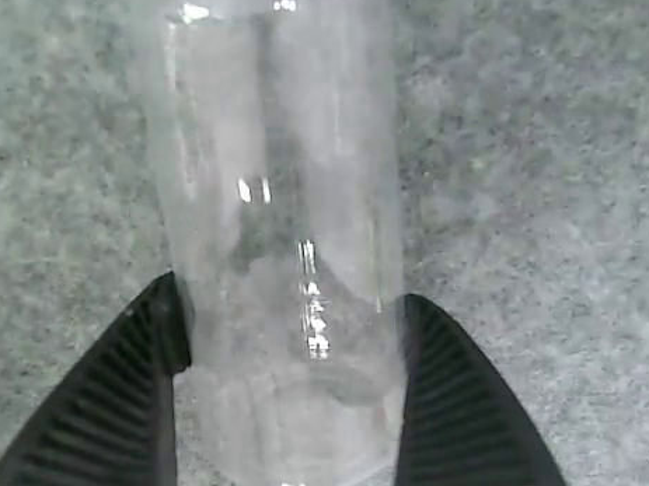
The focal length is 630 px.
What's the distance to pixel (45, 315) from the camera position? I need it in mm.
144

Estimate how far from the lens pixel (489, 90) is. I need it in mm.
130

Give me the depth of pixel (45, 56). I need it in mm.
124

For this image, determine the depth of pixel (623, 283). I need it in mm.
148

